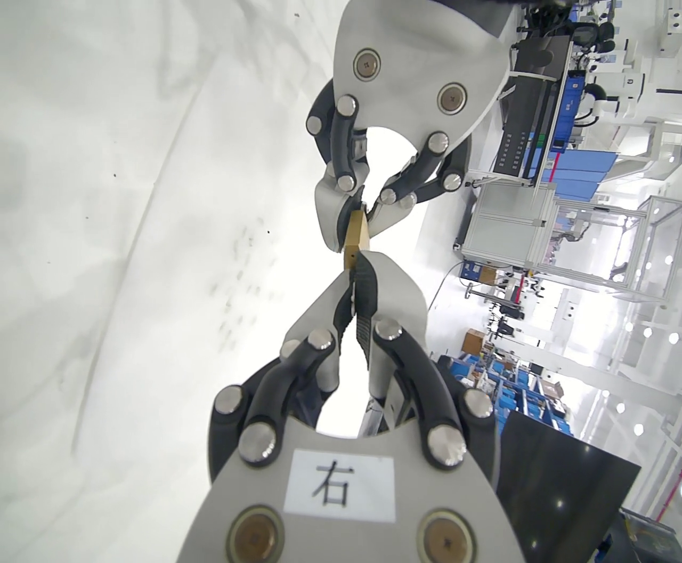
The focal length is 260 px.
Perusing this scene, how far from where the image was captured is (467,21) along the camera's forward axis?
0.085 m

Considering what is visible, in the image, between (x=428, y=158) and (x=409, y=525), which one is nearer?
(x=409, y=525)

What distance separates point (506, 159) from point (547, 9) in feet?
8.700

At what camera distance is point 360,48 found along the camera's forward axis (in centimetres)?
9.8

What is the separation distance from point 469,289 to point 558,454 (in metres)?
2.806

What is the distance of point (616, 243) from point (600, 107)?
166.6 centimetres

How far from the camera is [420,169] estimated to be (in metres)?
0.114

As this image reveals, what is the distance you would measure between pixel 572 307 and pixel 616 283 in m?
3.412

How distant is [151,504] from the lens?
0.199m

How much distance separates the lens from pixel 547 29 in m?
2.994

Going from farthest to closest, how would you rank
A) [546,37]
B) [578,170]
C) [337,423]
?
[578,170], [546,37], [337,423]

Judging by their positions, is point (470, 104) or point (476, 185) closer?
point (470, 104)

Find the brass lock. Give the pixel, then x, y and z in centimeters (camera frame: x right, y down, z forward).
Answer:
[356,242], at (0.5, -1.3, 12.0)

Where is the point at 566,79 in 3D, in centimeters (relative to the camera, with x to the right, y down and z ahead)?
(200.6, -174.0, 215.4)

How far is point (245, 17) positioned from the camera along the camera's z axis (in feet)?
0.543

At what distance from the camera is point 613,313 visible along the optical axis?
4686 millimetres

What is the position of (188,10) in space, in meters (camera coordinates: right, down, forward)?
(-0.099, -0.160, 0.140)

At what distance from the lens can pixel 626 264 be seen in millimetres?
2375
